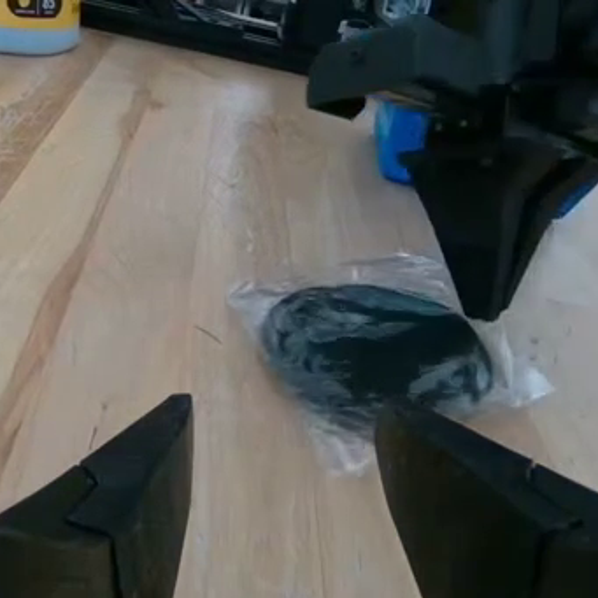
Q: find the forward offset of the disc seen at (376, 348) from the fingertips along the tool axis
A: 10.9 cm.
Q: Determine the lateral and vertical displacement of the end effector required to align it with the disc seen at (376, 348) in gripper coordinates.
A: 4.7 cm to the right / 3.2 cm down.
